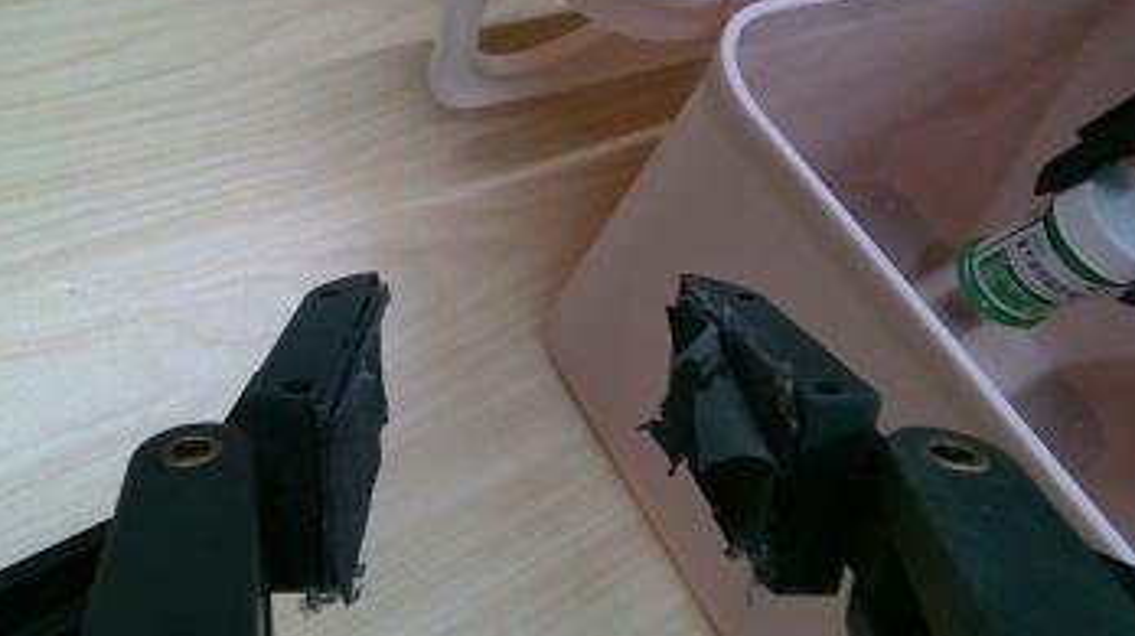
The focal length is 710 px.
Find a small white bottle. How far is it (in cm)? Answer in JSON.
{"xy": [1081, 249], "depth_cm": 23.3}
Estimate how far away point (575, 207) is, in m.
0.282
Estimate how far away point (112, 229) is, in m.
0.231
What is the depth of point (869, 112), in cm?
24.8
